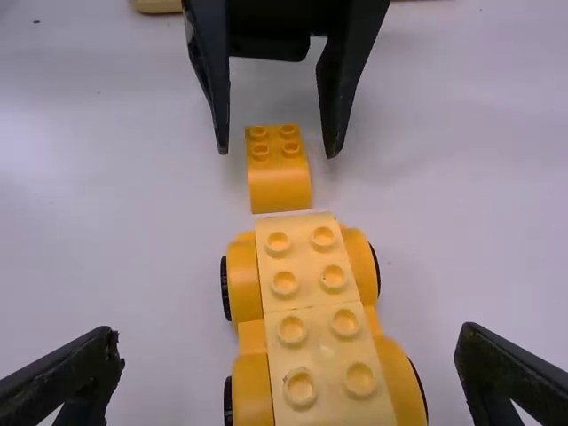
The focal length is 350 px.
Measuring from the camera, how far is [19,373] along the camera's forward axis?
0.221 ft

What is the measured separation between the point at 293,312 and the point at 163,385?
6.5cm

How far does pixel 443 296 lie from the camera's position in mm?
156

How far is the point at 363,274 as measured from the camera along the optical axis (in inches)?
5.07

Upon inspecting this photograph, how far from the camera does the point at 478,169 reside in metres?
0.21

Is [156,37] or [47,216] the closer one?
[47,216]

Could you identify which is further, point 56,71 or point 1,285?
point 56,71

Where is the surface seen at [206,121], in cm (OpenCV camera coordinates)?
(-5.5, -6.7, 24.3)

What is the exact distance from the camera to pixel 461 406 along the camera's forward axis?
0.418 ft

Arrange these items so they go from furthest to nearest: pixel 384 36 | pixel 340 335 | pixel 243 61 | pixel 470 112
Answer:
pixel 384 36, pixel 243 61, pixel 470 112, pixel 340 335

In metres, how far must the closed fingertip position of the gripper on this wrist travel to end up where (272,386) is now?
0.01

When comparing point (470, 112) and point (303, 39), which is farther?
point (470, 112)

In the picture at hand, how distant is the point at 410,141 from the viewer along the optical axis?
22.6 centimetres

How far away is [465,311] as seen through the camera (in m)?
0.15

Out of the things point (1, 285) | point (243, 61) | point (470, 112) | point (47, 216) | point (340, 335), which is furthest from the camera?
point (243, 61)

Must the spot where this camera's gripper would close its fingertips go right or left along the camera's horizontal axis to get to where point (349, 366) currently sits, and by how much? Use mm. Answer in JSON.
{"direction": "right", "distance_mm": 17}

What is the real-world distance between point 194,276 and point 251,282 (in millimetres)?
49

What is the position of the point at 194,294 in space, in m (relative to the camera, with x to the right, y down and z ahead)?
(-0.041, 0.035, 0.158)

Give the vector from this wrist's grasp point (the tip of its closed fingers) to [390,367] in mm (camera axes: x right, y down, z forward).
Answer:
(31, 10, 9)

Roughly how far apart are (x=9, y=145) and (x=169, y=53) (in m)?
0.15

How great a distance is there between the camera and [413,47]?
0.31 m

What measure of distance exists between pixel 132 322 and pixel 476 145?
0.22 m

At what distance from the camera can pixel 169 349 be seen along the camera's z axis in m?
0.14

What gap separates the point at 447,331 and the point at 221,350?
9.5 cm

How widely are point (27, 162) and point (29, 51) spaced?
0.17m

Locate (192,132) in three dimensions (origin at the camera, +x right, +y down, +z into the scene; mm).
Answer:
(-63, -57, 235)

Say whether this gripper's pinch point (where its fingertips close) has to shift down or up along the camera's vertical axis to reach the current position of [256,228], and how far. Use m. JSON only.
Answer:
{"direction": "up", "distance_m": 0.031}
